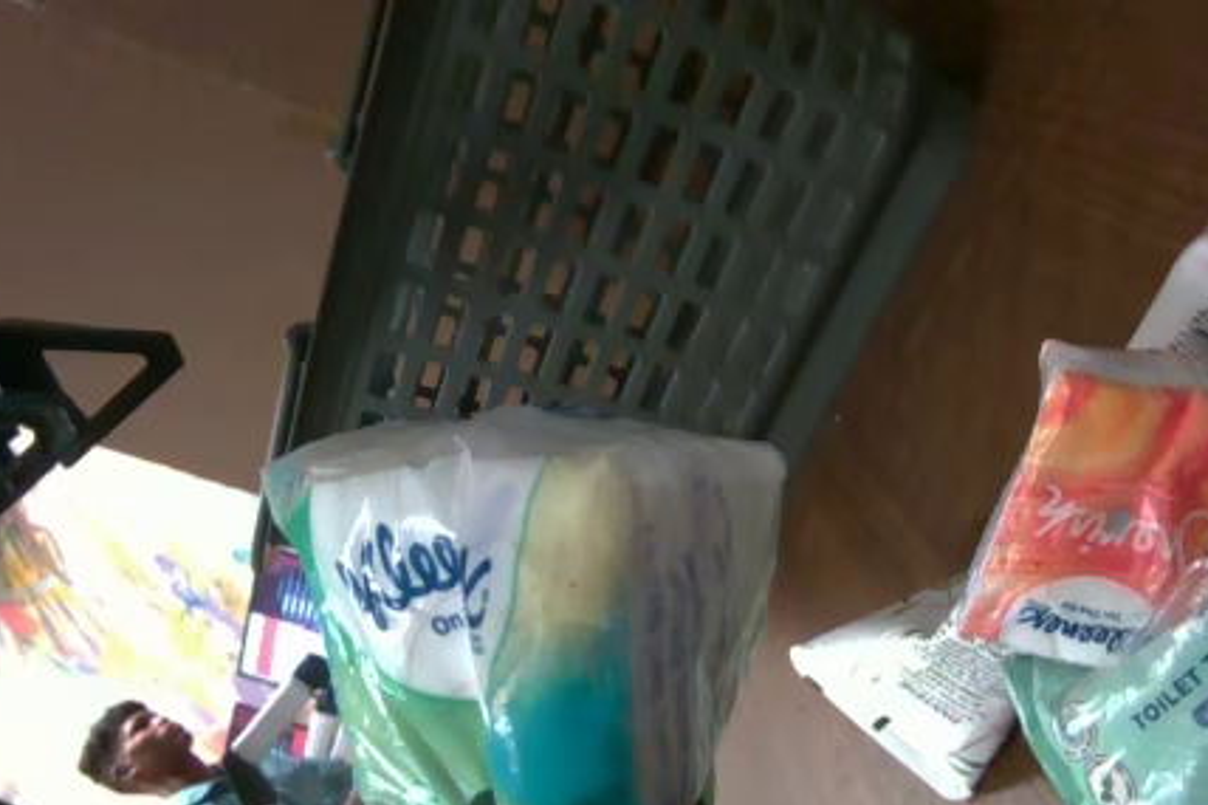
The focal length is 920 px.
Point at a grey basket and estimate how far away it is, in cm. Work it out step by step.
Position in the image: (653, 179)
Edge pixels: (342, 217), (920, 233)
Size in the image = sqrt((920 - 342)**2 + (233 - 217)**2) = 578 px
Physical size ~ 28.9 cm
Depth = focal length * physical size / size in the image = 920 * 28.9 / 578 = 46.0 cm
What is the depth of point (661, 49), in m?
0.409
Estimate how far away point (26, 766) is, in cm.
278.5
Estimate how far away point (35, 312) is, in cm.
84.0
